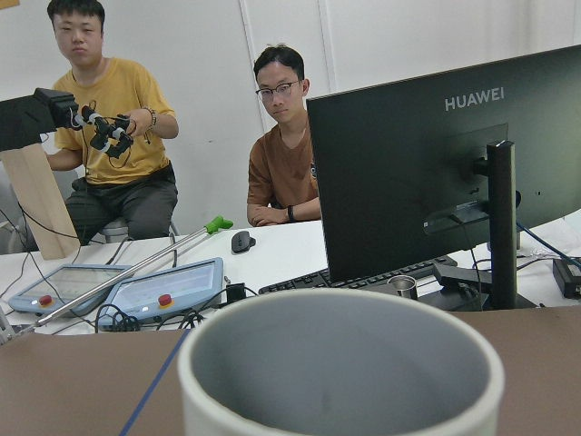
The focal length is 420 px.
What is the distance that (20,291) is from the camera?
1210mm

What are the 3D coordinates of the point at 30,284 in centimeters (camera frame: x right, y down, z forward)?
(-82.6, 21.7, 132.6)

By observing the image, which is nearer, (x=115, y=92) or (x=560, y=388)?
(x=560, y=388)

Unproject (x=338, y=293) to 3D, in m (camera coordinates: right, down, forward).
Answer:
(0.017, 0.028, 0.151)

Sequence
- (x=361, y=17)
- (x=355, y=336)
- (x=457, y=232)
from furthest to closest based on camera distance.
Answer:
(x=361, y=17) → (x=457, y=232) → (x=355, y=336)

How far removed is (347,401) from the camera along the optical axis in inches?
5.90

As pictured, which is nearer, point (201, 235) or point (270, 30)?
point (201, 235)

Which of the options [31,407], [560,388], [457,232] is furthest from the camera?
[457,232]

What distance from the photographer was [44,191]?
142.8cm

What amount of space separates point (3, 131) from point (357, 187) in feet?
4.06

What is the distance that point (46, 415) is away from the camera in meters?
0.60

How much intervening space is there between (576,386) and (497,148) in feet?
1.08

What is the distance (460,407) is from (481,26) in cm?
250.4

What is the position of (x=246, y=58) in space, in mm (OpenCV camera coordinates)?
(-255, -908, 2410)

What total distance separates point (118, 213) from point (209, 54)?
1126 mm

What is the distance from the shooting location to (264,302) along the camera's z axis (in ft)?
0.49

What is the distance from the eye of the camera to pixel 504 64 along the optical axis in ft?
2.18

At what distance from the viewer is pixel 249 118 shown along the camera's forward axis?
8.327 ft

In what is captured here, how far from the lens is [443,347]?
134mm

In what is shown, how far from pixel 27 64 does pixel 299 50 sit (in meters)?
1.68

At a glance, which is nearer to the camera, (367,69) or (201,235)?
(201,235)

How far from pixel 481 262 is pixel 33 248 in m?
1.64

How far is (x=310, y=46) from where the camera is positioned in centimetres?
233.9
